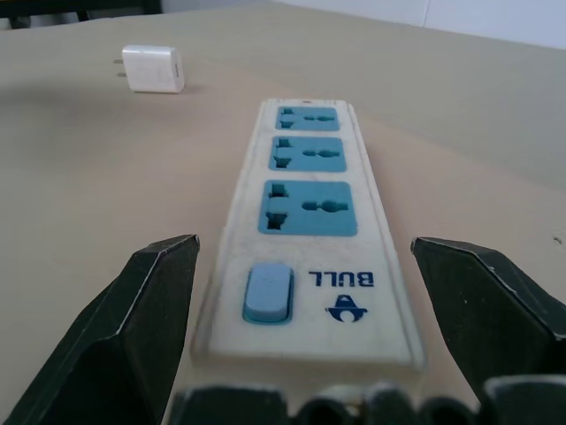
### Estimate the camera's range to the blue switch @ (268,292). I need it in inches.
It's about 3.3 in away.

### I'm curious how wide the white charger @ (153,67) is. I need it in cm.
About 4.9 cm.

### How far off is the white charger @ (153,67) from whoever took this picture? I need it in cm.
Somewhere near 29.4 cm.

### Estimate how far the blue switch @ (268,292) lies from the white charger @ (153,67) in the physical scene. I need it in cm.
roughly 27.4 cm

